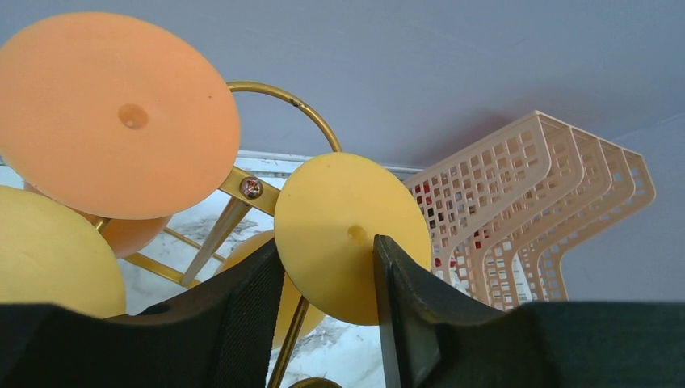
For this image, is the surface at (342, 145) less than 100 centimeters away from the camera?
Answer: yes
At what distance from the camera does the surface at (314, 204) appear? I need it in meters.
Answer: Around 0.144 meters.
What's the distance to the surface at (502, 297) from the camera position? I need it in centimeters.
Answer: That's 62.5 centimeters.
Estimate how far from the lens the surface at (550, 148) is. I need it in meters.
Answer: About 0.497 meters from the camera.
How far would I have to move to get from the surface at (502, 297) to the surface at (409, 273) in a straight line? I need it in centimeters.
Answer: They're about 60.9 centimeters apart.
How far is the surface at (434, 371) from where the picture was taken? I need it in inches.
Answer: Somewhere near 2.5 inches.
